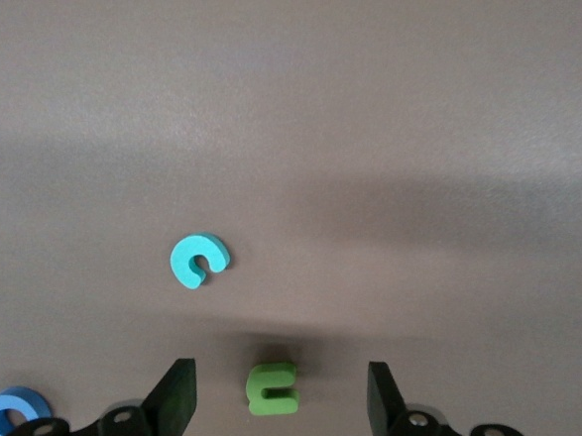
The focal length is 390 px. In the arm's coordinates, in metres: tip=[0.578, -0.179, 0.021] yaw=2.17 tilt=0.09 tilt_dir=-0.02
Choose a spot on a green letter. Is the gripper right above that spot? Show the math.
Green letter: pixel (275, 386)
Going straight down, the gripper lands at: (286, 363)
Offset right in the image ≈ -0.007 m
Offset up in the image ≈ -0.015 m
Image right, in the arm's axes = (cos(yaw), sin(yaw)) = (cos(2.17), sin(2.17)) = (-0.564, 0.826)
Image up, in the arm's axes = (-sin(yaw), cos(yaw)) = (-0.826, -0.564)
Move = offset right × image right + offset up × image up = -0.007 × (-0.564, 0.826) + (-0.015) × (-0.826, -0.564) = (0.016, 0.003) m
New position = tip + move = (0.578, -0.179) + (0.016, 0.003) = (0.594, -0.176) m
Length of the move = √(0.016² + 0.003²) = 0.016 m
Lined up (within 0.02 m)? 0.016 < 0.02, so yes
